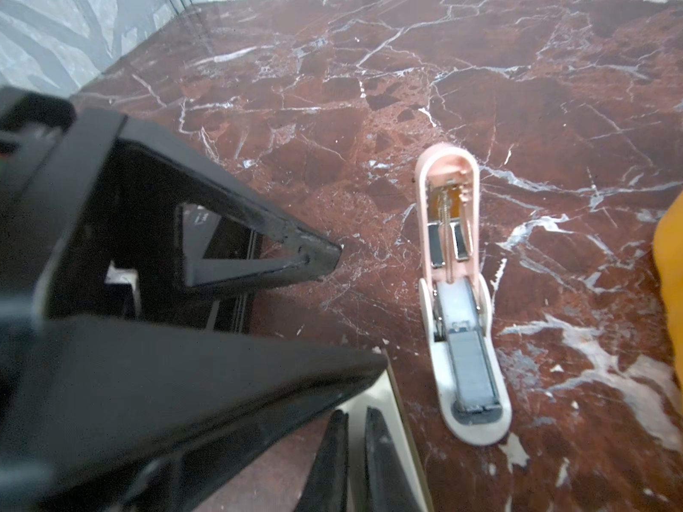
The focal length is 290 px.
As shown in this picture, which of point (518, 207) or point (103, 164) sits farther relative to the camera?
point (518, 207)

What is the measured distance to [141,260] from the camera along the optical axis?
0.333 ft

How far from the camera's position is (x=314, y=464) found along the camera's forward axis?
0.069 m

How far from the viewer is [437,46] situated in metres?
0.287

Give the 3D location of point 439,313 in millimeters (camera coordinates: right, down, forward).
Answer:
(45, 25, 129)

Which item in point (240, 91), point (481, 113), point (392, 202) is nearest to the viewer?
point (392, 202)

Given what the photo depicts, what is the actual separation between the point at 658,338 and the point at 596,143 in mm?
123

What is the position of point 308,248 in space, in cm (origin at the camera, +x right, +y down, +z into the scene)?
(-1.3, -0.3, 11.7)

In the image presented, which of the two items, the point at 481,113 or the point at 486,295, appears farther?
the point at 481,113

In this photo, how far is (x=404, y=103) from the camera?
24.9cm

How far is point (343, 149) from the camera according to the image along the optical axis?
0.768 feet

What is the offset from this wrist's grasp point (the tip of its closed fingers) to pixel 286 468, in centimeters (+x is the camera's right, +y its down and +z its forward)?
(-2.7, 3.6, 3.3)

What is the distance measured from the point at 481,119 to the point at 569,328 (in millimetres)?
156

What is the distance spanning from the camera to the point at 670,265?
0.116 meters

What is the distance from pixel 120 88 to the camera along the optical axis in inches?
15.90

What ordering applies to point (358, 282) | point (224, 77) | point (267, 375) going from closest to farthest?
point (267, 375), point (358, 282), point (224, 77)

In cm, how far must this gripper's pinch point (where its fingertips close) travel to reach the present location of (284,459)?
5.6

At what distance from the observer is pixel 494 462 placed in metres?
0.111

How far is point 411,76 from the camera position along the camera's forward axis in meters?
0.269

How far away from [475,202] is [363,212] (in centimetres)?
9.1

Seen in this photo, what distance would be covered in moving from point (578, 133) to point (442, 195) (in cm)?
15.3

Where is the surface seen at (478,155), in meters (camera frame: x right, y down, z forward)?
(0.096, -0.065, 0.198)

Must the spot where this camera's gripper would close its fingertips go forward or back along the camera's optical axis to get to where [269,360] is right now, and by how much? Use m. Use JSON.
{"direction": "back", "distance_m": 0.032}

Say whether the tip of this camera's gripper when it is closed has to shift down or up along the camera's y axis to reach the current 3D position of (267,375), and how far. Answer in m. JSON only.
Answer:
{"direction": "up", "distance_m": 0.028}

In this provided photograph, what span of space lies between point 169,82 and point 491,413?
47.2 centimetres

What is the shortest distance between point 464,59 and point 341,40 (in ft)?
0.492

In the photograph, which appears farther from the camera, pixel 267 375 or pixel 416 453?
pixel 416 453
